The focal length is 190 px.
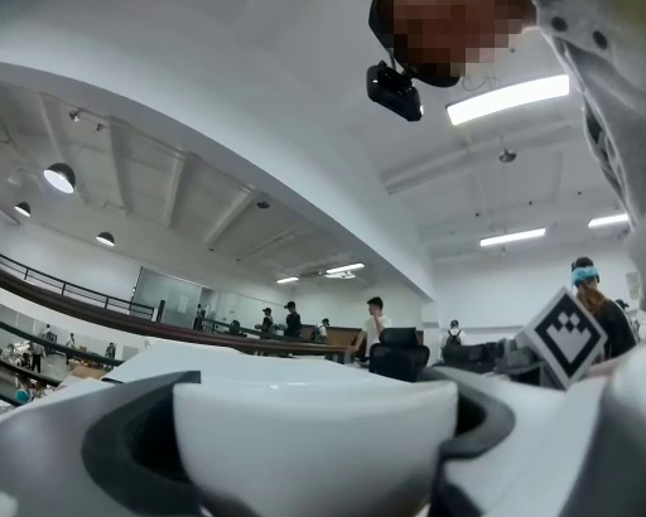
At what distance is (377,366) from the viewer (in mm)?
1400

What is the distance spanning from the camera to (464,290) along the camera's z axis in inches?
164.07

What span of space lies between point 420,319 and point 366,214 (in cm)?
359.5

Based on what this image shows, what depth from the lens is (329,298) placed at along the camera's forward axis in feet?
19.340

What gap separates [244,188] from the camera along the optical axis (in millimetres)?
3437

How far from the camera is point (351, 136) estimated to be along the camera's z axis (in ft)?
8.095

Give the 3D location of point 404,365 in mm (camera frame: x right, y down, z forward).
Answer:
(639, 803, 1279)

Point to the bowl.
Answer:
(318,454)

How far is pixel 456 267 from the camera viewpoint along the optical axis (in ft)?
14.682

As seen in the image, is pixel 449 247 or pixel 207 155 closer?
pixel 207 155

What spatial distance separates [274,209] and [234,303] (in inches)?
131.77

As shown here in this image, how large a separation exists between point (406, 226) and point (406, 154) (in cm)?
134.0

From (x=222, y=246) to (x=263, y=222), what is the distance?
7.095 ft

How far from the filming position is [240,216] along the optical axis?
431.9 centimetres

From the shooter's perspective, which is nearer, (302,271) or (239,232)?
(239,232)

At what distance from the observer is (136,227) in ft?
13.503

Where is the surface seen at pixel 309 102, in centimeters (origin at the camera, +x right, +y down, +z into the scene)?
(-12.6, -187.5, 197.5)

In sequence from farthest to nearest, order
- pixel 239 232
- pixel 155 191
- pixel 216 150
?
pixel 239 232 > pixel 155 191 > pixel 216 150
